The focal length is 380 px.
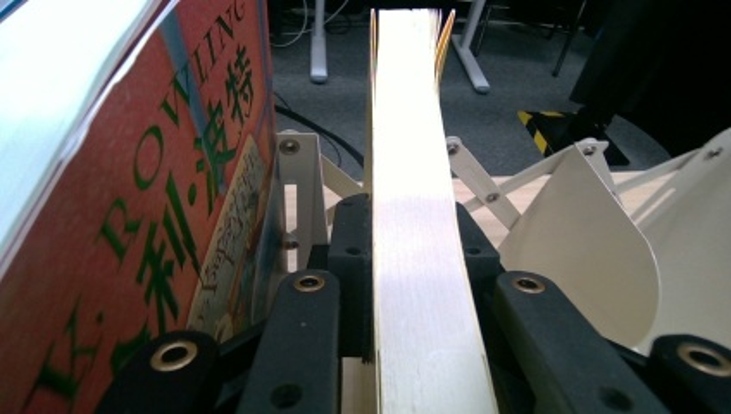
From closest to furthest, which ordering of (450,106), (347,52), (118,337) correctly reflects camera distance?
(118,337)
(450,106)
(347,52)

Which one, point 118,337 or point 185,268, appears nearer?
point 118,337

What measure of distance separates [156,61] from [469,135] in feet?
4.959

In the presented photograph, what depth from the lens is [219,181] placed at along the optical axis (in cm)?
10.4

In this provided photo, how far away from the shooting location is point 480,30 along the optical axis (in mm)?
1966

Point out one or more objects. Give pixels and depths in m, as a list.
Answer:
- red book (145,233): 0.067 m
- yellow book (418,259): 0.077 m

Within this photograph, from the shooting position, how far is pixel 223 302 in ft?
0.382

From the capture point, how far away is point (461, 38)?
1.881m

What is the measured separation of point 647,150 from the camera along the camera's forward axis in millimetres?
1538

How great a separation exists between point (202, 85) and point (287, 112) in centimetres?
140.1

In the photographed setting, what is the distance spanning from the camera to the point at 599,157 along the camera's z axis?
220mm

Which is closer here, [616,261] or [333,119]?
[616,261]

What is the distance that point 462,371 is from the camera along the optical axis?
62 millimetres

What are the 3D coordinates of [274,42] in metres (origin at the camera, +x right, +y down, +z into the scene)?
(-0.422, -0.773, 1.747)

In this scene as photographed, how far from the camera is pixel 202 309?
9.9 cm

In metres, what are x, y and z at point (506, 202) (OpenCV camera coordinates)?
(0.093, -0.003, 0.247)

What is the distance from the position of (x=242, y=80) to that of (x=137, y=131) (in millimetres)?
59
